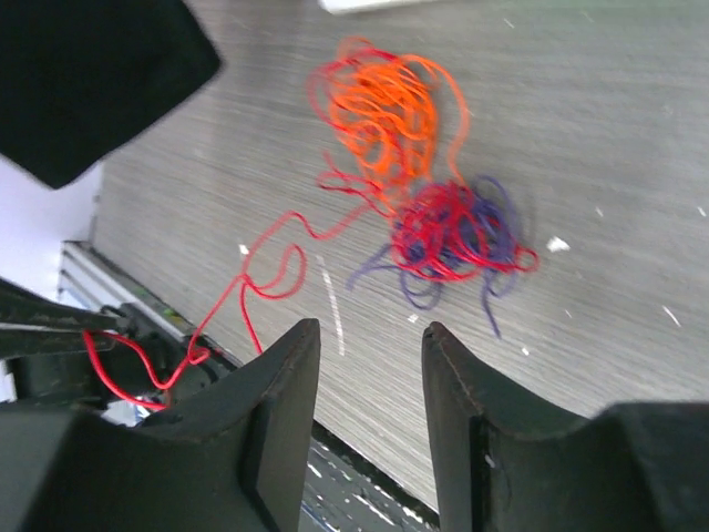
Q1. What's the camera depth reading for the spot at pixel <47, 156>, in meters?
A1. Estimated at 0.320 meters.

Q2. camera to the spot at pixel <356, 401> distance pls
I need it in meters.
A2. Somewhere near 0.357 meters.

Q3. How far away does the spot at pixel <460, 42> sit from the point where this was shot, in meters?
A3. 0.294 meters, roughly.

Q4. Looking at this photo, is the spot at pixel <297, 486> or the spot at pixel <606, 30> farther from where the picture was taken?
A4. That would be the spot at pixel <606, 30>.

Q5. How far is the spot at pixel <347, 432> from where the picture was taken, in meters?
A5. It's 0.364 meters away.

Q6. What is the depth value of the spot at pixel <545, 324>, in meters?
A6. About 0.263 meters from the camera.

